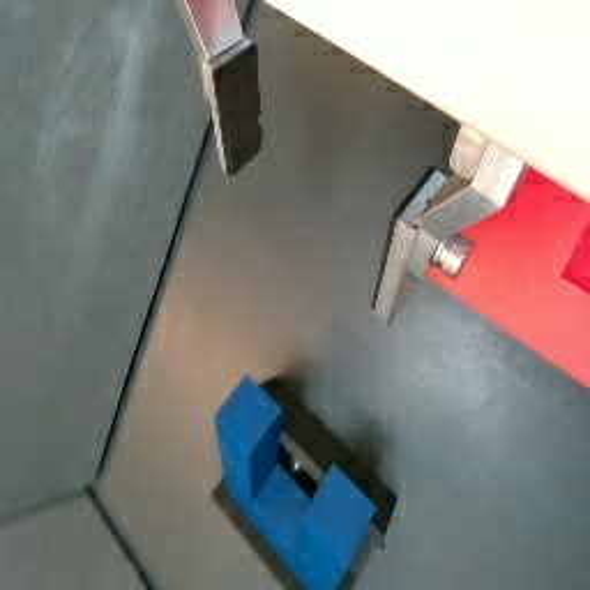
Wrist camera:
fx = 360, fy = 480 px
Query: Camera distance of the surface at column 420, row 104?
Options: 15 cm | 26 cm
Result: 26 cm
Query: how far between the surface at column 130, row 316 and the surface at column 367, row 155
Options: 26 cm | 13 cm
Result: 26 cm
Query: How far is the surface at column 21, row 289 located from the surface at column 508, row 434?
Options: 42 cm | 22 cm
Result: 42 cm
Query: What's the z-distance of the surface at column 93, row 44 from the camera?
Options: 14 cm | 3 cm | 6 cm | 30 cm
Result: 30 cm
